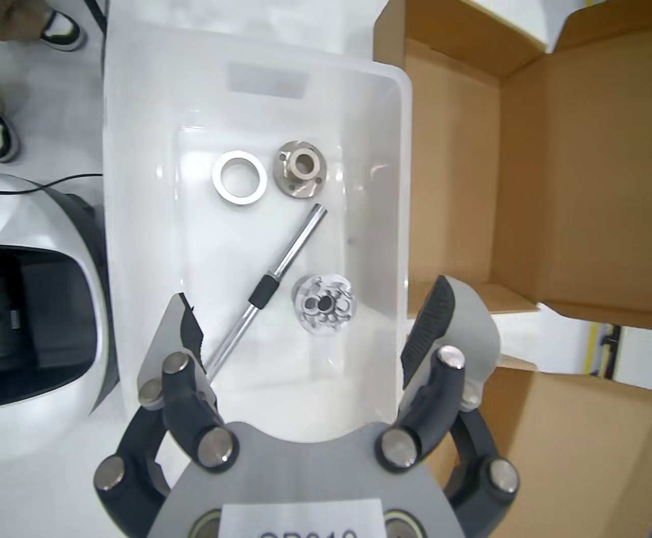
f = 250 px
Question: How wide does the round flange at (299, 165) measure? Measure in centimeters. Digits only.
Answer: 5.6

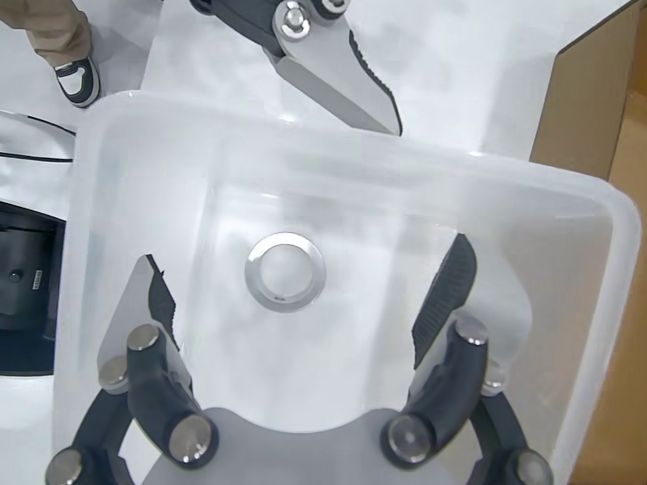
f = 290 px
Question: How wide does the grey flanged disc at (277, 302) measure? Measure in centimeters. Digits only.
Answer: 5.2

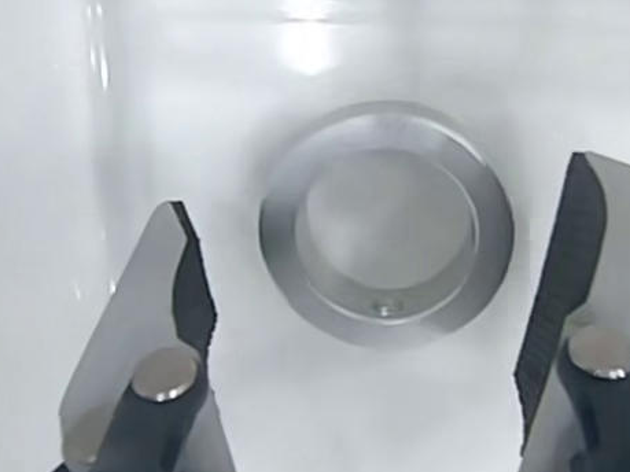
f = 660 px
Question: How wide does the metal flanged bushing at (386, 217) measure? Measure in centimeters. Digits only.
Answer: 5.0

